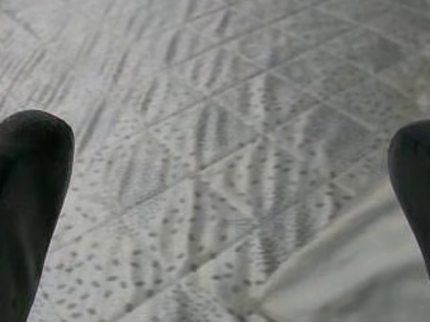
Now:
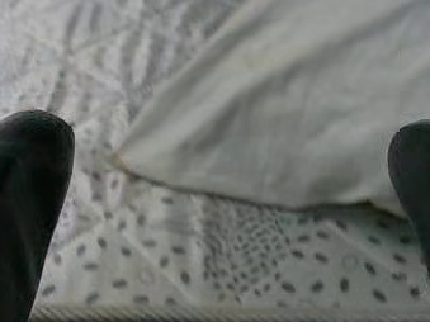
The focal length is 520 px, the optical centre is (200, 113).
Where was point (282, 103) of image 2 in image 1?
[423, 289]
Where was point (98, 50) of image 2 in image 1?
[227, 166]
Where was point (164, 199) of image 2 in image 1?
out of view
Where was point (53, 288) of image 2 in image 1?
out of view
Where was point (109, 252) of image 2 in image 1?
out of view
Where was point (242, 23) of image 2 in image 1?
[384, 201]
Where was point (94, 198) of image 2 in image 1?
out of view
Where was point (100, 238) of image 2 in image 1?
out of view
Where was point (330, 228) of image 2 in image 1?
out of view
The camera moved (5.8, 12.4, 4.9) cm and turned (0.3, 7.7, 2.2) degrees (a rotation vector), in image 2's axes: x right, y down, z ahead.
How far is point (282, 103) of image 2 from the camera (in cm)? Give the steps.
In image 1: (423, 289)
Lens distortion: small
Without the rotation = (423, 289) rotated by (-0.3, -7.7, -2.2) degrees = (351, 277)
Shift in y = 277 − 103 = 174 px
Pixels from centre = 277 − 113 = 164 px
Depth = (focal length × move down − pixels from centre × move ahead) / shift = (520 × 12.4 − 164 × 4.9) / 174 = (6448 − 803.6) / 174 = 5644.4 / 174 = 32.4 cm
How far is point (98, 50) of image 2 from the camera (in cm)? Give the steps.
In image 1: (227, 166)
Lens distortion: small
Without the rotation = (227, 166) rotated by (-0.3, -7.7, -2.2) degrees = (159, 169)
Shift in y = 169 − 50 = 119 px
Pixels from centre = 169 − 113 = 56 px
Depth = (focal length × move down − pixels from centre × move ahead) / shift = (520 × 12.4 − 56 × 4.9) / 119 = (6448 − 274.4) / 119 = 6173.6 / 119 = 51.9 cm
